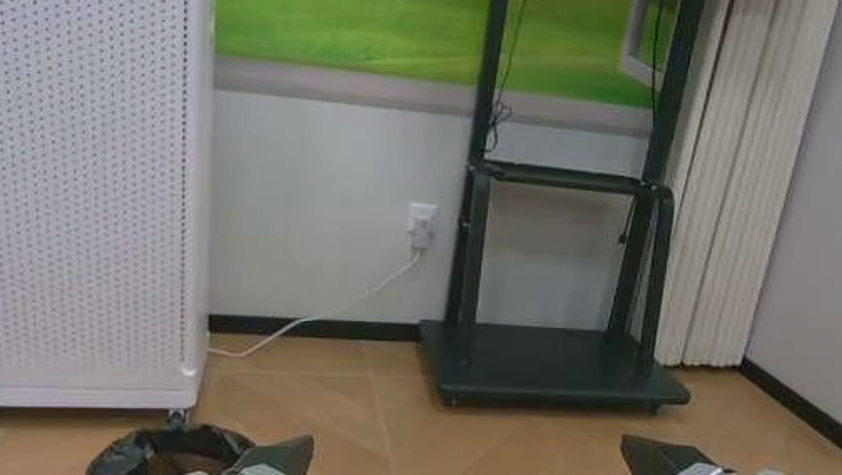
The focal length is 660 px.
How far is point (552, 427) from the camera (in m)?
1.674
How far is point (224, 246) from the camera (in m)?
1.848
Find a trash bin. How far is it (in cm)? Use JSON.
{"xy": [126, 472], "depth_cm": 89.2}
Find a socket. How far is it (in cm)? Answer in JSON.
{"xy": [423, 213], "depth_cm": 190.8}
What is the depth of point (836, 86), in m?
1.827
